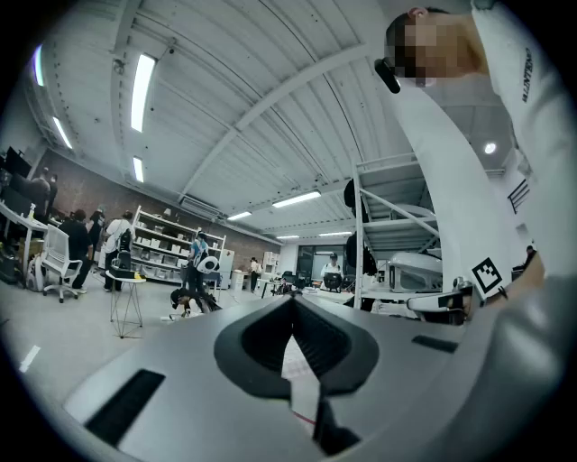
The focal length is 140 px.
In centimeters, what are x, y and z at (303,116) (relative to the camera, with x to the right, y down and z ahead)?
(16.8, -147.0, 145.4)

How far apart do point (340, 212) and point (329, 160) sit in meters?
2.051

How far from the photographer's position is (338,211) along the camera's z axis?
3.830 m

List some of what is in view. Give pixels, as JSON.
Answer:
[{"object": "pink cloth", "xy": [297, 377]}]

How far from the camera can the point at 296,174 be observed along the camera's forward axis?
8.490ft

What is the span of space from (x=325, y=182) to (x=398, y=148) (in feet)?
4.891

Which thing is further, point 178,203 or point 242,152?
point 178,203

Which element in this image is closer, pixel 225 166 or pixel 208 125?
pixel 208 125

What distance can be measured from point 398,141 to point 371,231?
174.6 centimetres

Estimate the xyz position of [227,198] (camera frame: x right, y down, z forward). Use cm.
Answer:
(-183.2, -95.5, 372.1)

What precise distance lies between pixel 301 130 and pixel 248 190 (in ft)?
6.821

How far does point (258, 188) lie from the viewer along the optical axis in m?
3.160

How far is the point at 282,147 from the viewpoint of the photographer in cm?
198.4

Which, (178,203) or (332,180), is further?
(178,203)

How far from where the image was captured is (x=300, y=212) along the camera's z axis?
4.184 m

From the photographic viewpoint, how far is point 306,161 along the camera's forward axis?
7.290 feet

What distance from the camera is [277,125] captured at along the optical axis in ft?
5.294

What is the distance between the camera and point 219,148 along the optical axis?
1856 millimetres
